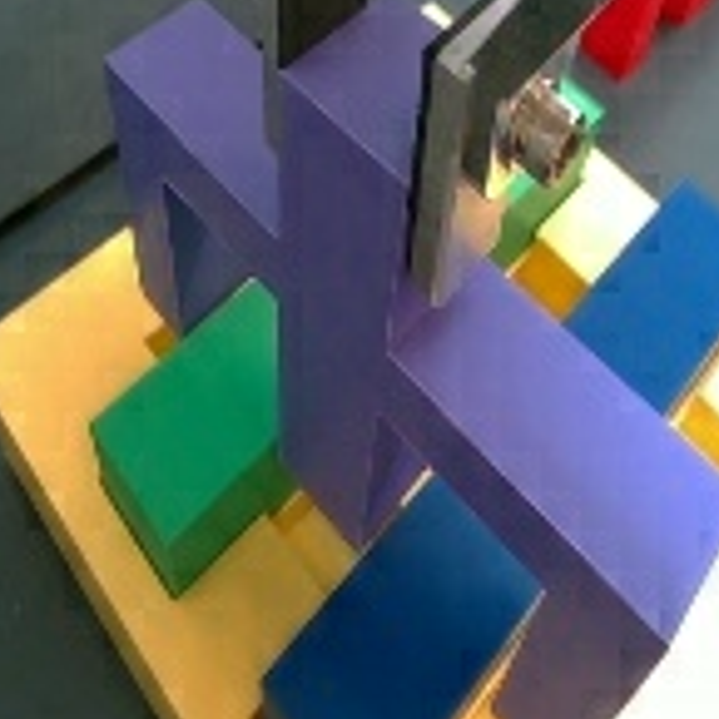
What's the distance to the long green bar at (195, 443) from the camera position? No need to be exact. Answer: Its depth is about 21 cm.
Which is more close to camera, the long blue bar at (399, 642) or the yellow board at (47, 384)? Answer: It looks like the long blue bar is nearer.
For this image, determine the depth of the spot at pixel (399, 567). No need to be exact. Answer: Estimated at 20 cm.
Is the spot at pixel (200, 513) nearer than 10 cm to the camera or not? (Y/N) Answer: N.
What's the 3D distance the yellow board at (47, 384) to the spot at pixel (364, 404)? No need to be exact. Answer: About 13 cm, straight-line.
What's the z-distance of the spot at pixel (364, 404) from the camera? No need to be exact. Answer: That's 17 cm.
